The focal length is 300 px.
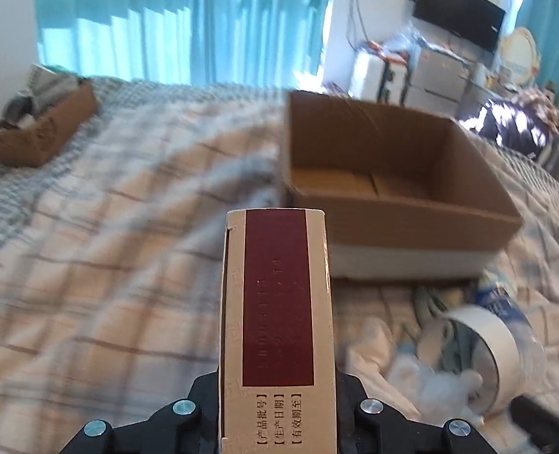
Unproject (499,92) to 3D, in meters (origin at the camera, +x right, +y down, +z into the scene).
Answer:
(1.636, -1.104, 1.630)

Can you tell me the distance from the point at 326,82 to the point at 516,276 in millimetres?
2127

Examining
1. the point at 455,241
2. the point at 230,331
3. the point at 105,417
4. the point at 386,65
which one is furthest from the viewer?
the point at 386,65

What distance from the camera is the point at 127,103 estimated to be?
529 mm

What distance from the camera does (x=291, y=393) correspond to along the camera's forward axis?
0.200 ft

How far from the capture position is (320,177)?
14.46 inches

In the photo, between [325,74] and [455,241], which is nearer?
[455,241]

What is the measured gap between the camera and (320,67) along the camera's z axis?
6.608 feet

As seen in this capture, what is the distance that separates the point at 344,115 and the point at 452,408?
0.31 metres

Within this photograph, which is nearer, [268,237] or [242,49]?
[268,237]

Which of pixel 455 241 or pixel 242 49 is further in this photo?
pixel 242 49

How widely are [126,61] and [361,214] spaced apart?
134.4 cm

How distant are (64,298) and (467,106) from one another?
8.034ft

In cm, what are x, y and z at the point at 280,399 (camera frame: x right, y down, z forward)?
(0.0, 3.9, 6.0)

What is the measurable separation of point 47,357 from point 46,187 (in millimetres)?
258

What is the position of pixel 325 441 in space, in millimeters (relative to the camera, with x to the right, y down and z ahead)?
(11, 50, 56)

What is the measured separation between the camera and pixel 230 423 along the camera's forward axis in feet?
0.19

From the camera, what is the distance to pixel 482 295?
9.38 inches

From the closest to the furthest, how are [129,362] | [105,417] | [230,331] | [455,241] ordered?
[230,331] < [105,417] < [129,362] < [455,241]

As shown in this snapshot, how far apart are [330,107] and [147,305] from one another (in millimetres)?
278

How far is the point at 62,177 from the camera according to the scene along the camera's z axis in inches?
13.26

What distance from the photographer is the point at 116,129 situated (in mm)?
439

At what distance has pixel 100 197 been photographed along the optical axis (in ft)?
0.86
